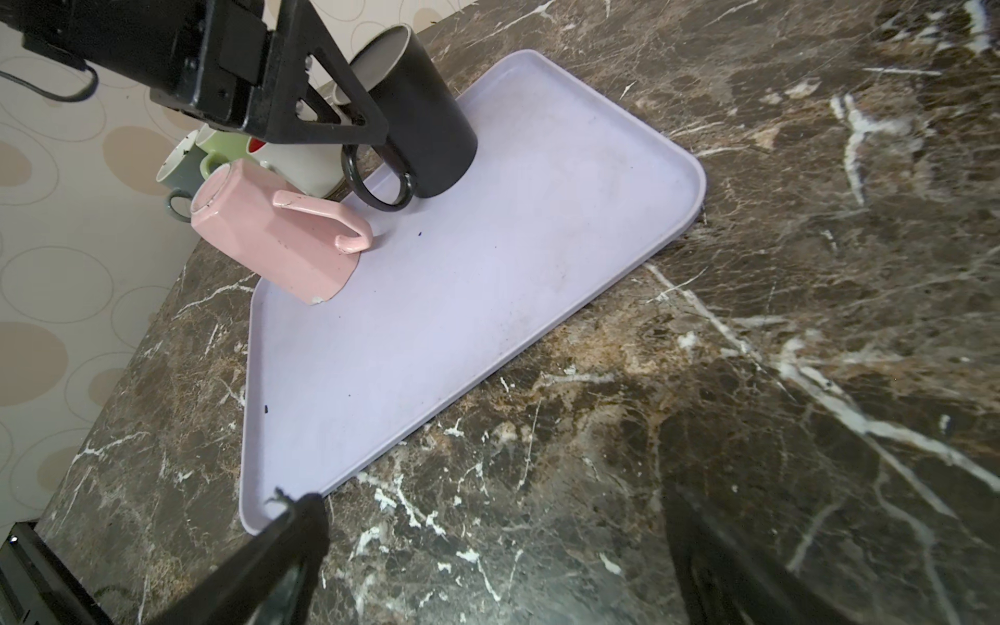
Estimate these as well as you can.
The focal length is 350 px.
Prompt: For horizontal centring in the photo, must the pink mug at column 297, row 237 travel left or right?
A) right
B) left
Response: A

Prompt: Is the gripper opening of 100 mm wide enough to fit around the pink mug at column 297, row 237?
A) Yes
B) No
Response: A

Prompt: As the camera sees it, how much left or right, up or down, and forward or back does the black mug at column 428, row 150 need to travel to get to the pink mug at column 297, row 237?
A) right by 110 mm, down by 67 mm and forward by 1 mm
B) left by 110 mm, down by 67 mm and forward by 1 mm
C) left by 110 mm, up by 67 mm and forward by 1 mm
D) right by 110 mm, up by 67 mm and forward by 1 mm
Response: B

